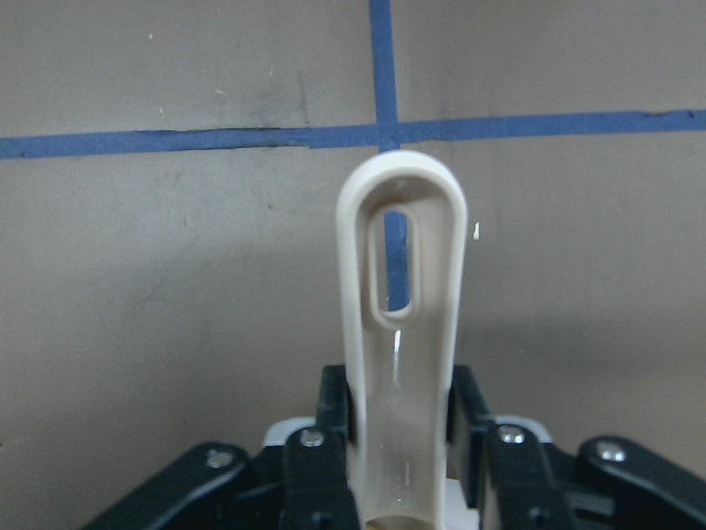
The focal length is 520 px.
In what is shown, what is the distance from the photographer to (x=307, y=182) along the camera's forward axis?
0.795 ft

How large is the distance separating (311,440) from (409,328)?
0.167 feet

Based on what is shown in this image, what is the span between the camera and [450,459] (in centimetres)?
21.8

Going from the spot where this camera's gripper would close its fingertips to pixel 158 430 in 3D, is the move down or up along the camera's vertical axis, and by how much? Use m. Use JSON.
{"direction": "down", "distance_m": 0.040}

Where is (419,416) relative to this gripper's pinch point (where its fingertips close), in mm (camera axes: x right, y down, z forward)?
(6, 8, -1)

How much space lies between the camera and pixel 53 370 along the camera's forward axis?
0.796 ft

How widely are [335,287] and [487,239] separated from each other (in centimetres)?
7.5

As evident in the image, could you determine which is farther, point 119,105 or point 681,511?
point 119,105

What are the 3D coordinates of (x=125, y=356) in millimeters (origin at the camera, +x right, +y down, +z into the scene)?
(-112, 44, 243)

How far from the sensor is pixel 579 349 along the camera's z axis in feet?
0.814

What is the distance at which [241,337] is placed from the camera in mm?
244

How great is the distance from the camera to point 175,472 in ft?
0.322

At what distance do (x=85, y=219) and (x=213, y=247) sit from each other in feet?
0.200

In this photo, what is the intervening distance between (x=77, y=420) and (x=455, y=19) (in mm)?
260

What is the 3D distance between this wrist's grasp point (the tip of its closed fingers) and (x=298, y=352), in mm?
95

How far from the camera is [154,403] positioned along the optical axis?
0.244 meters

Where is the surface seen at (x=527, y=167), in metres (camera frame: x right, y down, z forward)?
(0.079, -0.046, 0.245)

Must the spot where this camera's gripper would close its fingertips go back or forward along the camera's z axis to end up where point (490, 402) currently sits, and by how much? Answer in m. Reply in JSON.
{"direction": "forward", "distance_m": 0.089}

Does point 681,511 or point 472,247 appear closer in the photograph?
point 681,511

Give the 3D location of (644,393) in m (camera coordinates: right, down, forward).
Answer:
(0.137, 0.063, 0.250)

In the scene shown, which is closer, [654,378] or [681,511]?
[681,511]

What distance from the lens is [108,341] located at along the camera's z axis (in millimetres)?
243

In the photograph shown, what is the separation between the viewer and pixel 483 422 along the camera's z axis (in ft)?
0.389

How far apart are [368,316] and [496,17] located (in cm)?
17.3

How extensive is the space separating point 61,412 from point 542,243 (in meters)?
0.242
